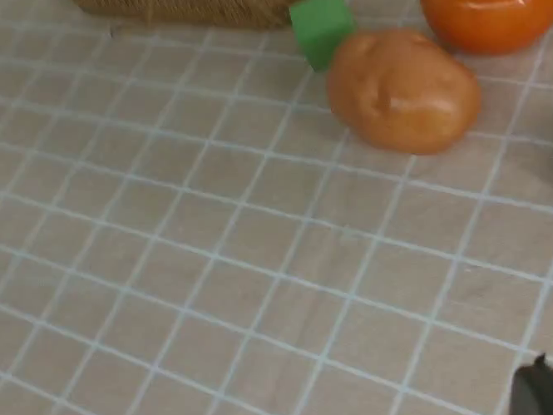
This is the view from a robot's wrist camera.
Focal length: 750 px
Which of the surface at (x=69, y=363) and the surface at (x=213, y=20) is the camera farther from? The surface at (x=213, y=20)
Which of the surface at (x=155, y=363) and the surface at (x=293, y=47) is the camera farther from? The surface at (x=293, y=47)
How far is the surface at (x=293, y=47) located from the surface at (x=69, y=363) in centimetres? Around 26.1 centimeters
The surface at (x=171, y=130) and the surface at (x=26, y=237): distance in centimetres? Around 12.8 centimeters
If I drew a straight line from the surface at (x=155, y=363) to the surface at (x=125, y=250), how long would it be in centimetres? Around 8.6 centimeters
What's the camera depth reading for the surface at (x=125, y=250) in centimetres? Around 49.4 centimeters
